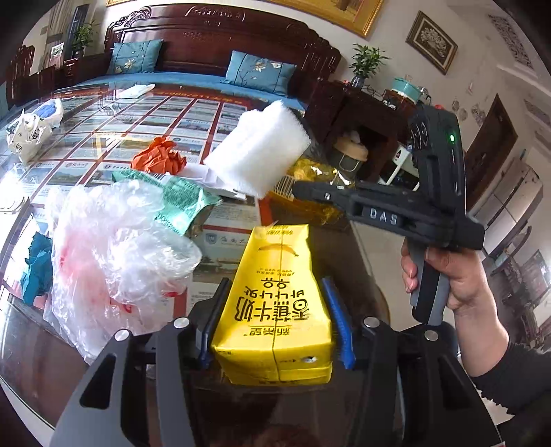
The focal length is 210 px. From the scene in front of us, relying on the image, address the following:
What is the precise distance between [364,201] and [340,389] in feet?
0.506

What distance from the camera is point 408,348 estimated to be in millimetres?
63

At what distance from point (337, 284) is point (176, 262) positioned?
0.171 meters

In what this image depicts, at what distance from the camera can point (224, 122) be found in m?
0.427

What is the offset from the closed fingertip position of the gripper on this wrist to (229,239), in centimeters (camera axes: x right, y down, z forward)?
(-4.7, -2.5, 7.9)

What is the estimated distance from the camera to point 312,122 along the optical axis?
1.185 meters

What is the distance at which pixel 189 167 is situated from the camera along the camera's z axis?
0.255 metres

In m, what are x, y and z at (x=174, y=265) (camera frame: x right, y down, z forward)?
(-0.050, 0.018, 0.095)

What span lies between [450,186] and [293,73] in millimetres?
1691

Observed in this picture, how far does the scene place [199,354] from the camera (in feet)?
0.218

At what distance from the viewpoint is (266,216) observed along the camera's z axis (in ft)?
0.831

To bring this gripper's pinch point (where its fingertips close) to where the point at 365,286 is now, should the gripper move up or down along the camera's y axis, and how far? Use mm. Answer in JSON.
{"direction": "down", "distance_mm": 32}

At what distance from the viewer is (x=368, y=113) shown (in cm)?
122.9

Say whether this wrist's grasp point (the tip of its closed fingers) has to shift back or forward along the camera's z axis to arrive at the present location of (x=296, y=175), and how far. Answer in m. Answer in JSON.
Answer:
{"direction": "forward", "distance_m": 0.075}

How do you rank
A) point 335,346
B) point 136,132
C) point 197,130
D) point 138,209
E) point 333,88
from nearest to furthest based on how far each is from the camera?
point 335,346
point 138,209
point 136,132
point 197,130
point 333,88

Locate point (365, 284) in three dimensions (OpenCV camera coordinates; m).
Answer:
(0.104, 0.064, 0.227)

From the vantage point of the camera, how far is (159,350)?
0.060m

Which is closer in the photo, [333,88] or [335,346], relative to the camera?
[335,346]

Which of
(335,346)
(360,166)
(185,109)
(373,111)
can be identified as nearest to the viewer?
(335,346)

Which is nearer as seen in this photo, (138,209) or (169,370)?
(169,370)

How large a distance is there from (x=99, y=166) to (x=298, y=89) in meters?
1.694

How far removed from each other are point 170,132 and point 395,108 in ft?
5.686

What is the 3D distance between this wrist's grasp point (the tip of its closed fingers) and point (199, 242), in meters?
0.100

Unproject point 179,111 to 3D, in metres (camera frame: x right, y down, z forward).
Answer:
(-0.233, -0.285, 0.414)

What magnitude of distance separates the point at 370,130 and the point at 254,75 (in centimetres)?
104.2

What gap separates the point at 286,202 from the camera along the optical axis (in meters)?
0.228

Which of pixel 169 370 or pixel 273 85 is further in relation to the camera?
pixel 273 85
